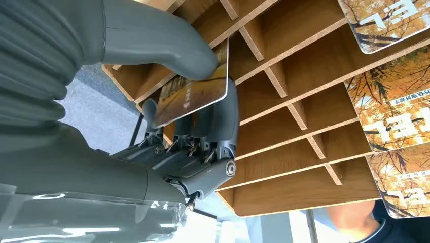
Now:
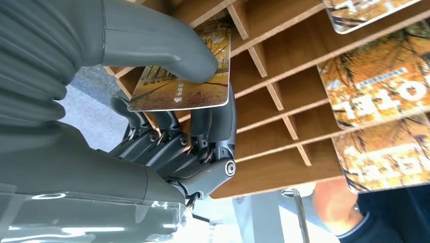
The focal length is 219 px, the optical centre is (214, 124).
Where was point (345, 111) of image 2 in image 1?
[378, 133]
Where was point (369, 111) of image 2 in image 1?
[409, 133]
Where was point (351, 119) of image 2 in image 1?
[386, 142]
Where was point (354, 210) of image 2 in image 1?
[370, 218]
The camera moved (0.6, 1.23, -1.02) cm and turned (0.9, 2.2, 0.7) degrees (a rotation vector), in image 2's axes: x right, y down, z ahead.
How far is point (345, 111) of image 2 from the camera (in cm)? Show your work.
In image 1: (378, 133)
Lens distortion: small
Corrected for the turn = (378, 133) rotated by (-0.9, -2.2, -0.7) degrees = (365, 134)
Shift in y = 134 - 111 = 23 px
Pixels from centre = 134 - 124 = 10 px
Depth = (focal length * move down - pixels from centre * move ahead) / shift = (219 * 1.23 - 10 * (-1.02)) / 23 = (269.37 - (-10.2)) / 23 = 279.57 / 23 = 12.2 cm
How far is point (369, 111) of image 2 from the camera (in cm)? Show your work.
In image 1: (409, 133)
Lens distortion: small
Corrected for the turn = (409, 133) rotated by (-0.9, -2.2, -0.7) degrees = (395, 134)
Shift in x = 395 - 369 = 26 px
Pixels from centre = 395 - 214 = 181 px
Depth = (focal length * move right - pixels from centre * move ahead) / shift = (219 * 0.6 - 181 * (-1.02)) / 26 = (131.4 - (-184.62)) / 26 = 316.02 / 26 = 12.2 cm
